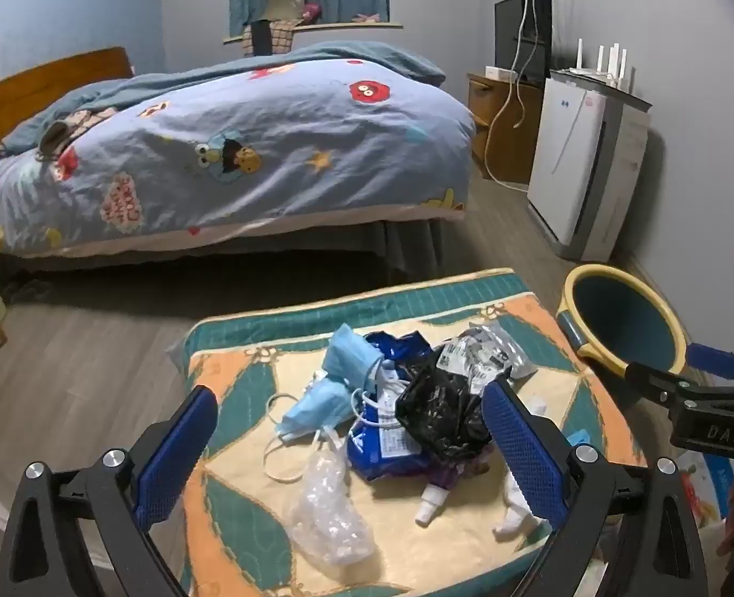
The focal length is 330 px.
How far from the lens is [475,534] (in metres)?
0.242

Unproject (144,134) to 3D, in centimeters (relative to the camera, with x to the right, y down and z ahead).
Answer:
(-52.2, -38.9, 58.0)

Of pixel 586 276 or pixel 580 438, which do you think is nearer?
pixel 580 438

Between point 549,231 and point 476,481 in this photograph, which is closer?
point 476,481

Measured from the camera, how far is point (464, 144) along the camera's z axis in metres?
0.532

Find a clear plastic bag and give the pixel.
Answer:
[329, 509]

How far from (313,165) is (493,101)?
1.126 m

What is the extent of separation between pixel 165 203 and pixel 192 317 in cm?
30.2

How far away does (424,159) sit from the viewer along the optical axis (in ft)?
1.726

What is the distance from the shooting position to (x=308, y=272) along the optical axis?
0.910 meters

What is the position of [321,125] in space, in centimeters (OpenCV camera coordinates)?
(-8.1, -32.1, 55.1)

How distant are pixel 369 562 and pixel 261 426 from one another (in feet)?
0.614

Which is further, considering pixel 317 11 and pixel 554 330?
pixel 317 11

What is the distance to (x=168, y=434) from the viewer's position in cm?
7.5

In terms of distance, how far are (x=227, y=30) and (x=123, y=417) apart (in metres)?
3.264

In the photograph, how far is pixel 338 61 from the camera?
2.046ft

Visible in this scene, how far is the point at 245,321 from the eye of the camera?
43.7cm

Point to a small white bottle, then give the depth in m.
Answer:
[432, 505], 0.259 m

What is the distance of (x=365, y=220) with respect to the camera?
1.992ft
